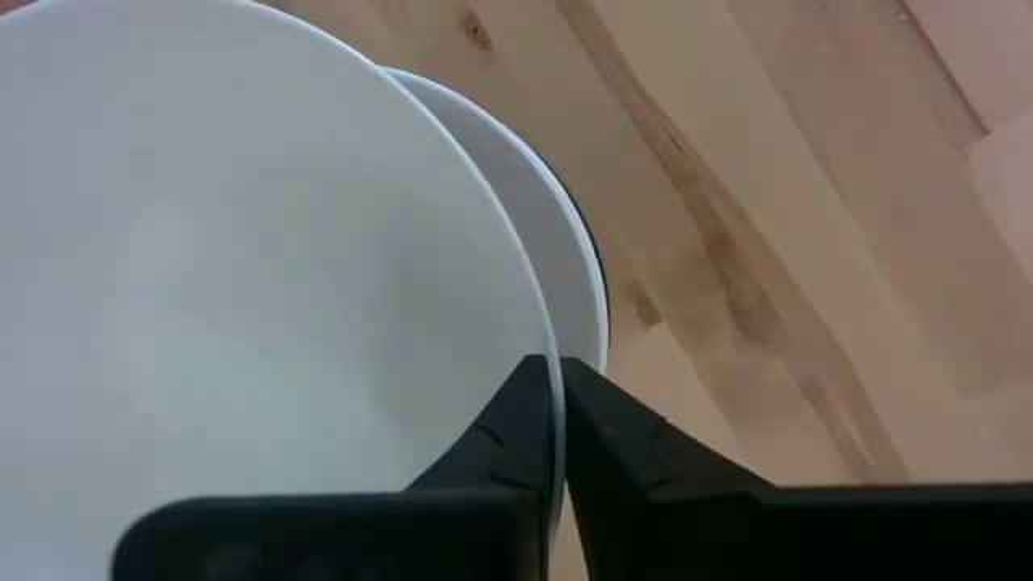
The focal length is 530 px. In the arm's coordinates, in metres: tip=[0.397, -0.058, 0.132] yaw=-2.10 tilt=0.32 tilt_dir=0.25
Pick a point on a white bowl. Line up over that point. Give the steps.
White bowl: pixel (275, 320)
Going straight down, the gripper lands at: (606, 287)
Gap right in the picture ≈ -0.076 m
Gap up in the picture ≈ 0.007 m (as if seen from straight overhead; perspective puts the point's pixel below the landing spot)
Picture right, in the arm's axes = (cos(yaw), sin(yaw)) = (cos(-2.10), sin(-2.10)) = (-0.505, -0.863)
Picture up, in the arm's axes = (-sin(yaw), cos(yaw)) = (0.863, -0.505)
Move = gap right × picture right + gap up × picture up = -0.076 × (-0.505, -0.863) + 0.007 × (0.863, -0.505) = (0.044, 0.062) m
Goal = tip + move = (0.397, -0.058) + (0.044, 0.062) = (0.441, 0.004) m
Distance to move = √(0.044² + 0.062²) = 0.076 m
Lined up before the move (within 0.02 m)? 0.076 ≥ 0.02, so no
